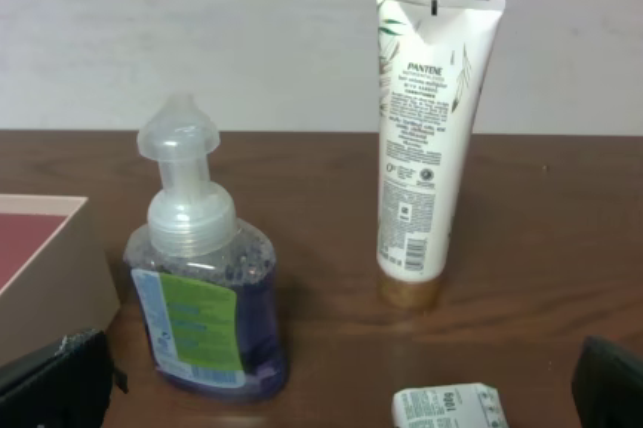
gripper-frame in-plane end effector move to the tube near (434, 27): right: 5.2 centimeters; up: 4.6 centimeters
lateral correction for the bottle: left: 6.6 centimeters
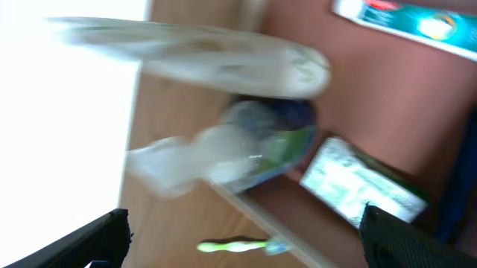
gripper-frame in-plane end effector move to the toothpaste tube: right: 14.2 centimeters; up: 6.5 centimeters
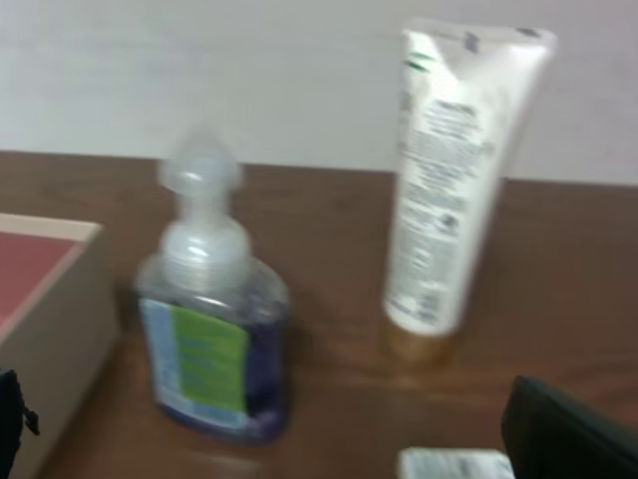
gripper-frame in-plane end effector move to the white tube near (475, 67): right: 10.8 centimeters; up: 4.1 centimeters
